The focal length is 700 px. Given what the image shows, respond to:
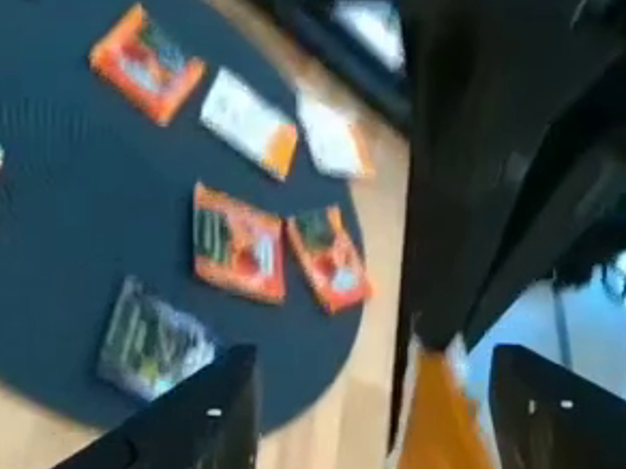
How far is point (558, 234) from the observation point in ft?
0.469

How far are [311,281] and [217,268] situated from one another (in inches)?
3.42

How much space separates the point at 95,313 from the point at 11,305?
0.045m

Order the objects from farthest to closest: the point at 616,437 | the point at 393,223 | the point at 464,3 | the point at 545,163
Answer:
the point at 393,223 > the point at 545,163 > the point at 464,3 > the point at 616,437

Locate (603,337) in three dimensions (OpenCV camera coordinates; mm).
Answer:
(1175, 417, 2815)

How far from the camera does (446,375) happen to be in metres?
0.151

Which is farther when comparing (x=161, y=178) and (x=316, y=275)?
(x=316, y=275)

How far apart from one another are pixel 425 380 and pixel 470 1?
8.3cm

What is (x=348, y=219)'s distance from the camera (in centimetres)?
58.1

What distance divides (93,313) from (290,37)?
1.217 ft

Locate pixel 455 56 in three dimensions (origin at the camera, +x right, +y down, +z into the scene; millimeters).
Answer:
(26, -33, 128)

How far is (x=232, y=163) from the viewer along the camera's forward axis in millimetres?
511

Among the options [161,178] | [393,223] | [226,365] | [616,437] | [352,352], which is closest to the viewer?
[616,437]

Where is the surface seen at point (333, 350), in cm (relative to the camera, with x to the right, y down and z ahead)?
(1.4, 8.2, 49.3)

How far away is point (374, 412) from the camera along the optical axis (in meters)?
0.496

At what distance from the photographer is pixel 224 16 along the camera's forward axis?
0.590 metres

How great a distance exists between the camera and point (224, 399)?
79 mm

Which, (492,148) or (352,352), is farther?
(352,352)

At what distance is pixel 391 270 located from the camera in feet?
1.950

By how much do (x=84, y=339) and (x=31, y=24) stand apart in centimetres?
21.2

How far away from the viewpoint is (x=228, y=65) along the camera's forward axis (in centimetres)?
56.2

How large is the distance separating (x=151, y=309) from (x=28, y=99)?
14.6cm
